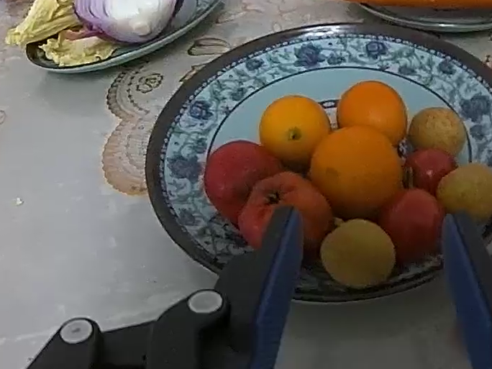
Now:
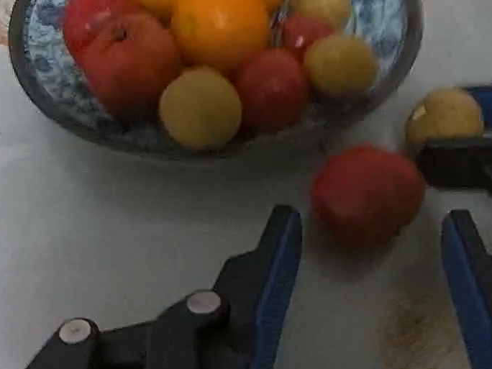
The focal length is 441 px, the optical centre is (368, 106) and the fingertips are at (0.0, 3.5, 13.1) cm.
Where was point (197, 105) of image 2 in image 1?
[356, 252]
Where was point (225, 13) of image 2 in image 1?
[363, 164]
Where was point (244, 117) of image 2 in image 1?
[397, 256]
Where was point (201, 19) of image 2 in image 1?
[343, 173]
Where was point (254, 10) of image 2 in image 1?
[386, 154]
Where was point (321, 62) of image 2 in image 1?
[455, 195]
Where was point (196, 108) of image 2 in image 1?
[355, 255]
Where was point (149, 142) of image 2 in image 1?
[312, 286]
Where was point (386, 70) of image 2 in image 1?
out of view
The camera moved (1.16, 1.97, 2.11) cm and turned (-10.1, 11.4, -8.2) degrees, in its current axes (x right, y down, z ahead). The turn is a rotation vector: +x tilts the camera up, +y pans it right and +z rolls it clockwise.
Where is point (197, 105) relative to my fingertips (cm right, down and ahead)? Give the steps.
Match in image 1: (356, 252)
Lens distortion: too large to triangulate
Depth: about 11.3 cm
Right of the camera: about -4.6 cm
Down from the camera: about 0.0 cm
Offset = (right, down, depth) - fingertips = (-4.6, 0.0, 11.3) - (0.0, 3.5, 13.1) = (-4.6, -3.5, -1.8) cm
Would closing now pinch that exact spot? no
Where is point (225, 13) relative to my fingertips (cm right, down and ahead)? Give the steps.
Match in image 1: (363, 164)
Lens distortion: too large to triangulate
Depth: about 13.3 cm
Right of the camera: about -4.6 cm
Down from the camera: about -3.0 cm
Offset = (right, down, depth) - fingertips = (-4.6, -3.0, 13.3) - (0.0, 3.5, 13.1) = (-4.6, -6.5, 0.2) cm
Would closing now pinch that exact spot? no
